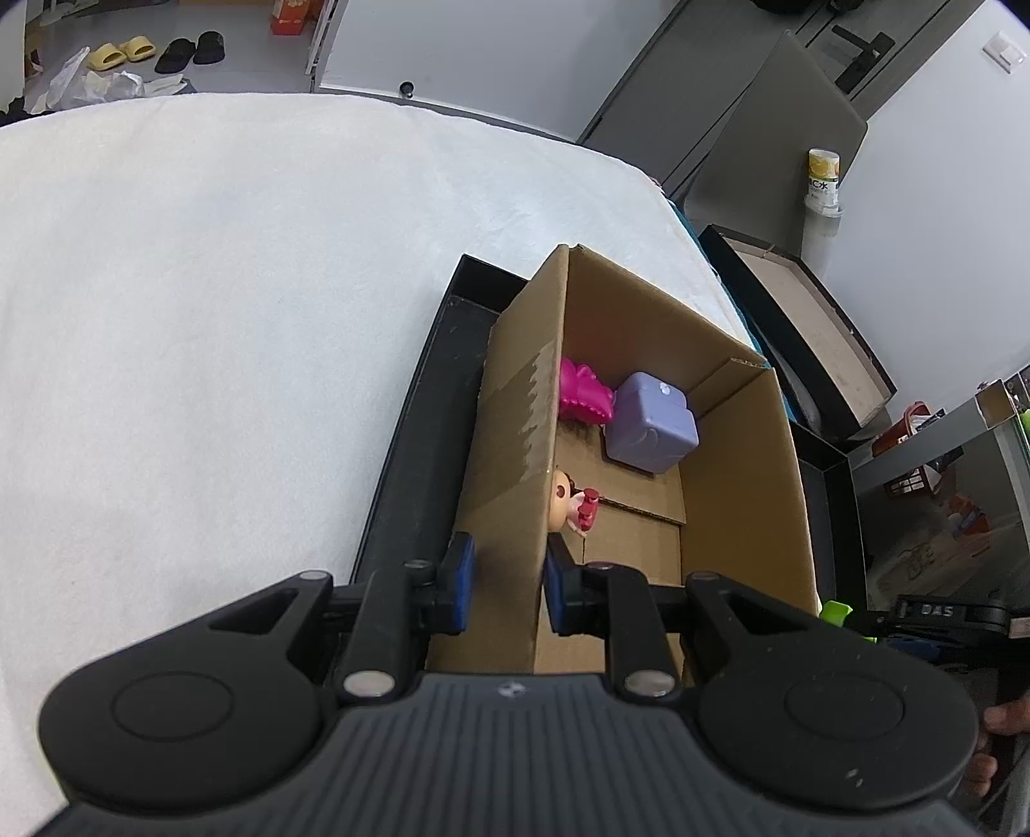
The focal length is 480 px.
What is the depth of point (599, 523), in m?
0.252
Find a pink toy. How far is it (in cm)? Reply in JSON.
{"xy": [584, 399], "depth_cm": 25.1}
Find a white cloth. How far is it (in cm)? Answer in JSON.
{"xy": [223, 277], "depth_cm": 23.4}
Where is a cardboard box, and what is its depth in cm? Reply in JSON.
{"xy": [727, 512], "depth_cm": 24.8}
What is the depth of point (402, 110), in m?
0.398
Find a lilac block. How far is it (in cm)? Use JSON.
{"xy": [652, 431], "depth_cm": 24.9}
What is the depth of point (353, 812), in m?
0.036
